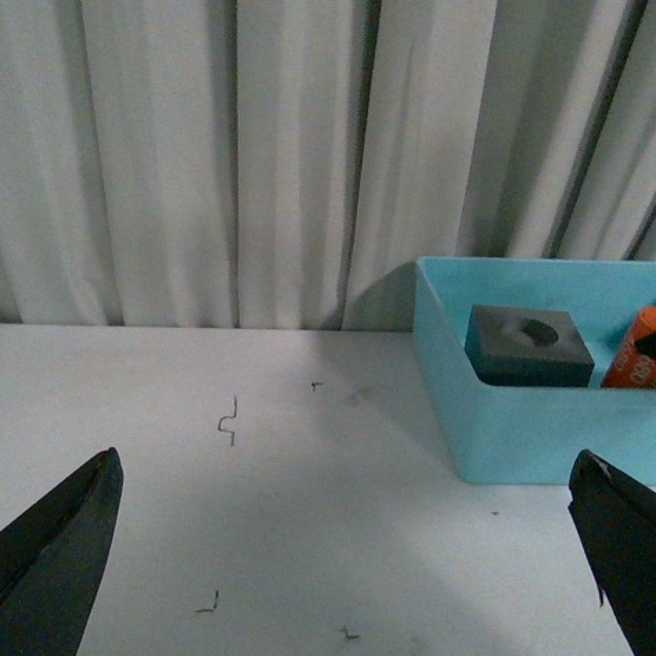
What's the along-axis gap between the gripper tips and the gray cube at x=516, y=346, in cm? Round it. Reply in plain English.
I'd say 33 centimetres.
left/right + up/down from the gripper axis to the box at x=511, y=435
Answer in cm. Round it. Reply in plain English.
Go 16 centimetres to the right and 20 centimetres down.
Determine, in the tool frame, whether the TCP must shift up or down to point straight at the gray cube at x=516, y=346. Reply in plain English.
You'd move down.
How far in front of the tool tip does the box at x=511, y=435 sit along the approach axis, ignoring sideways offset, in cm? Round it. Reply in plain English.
About 24 centimetres, forward only.
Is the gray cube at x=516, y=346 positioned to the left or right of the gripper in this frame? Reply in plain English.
For the gray cube at x=516, y=346, it's right.
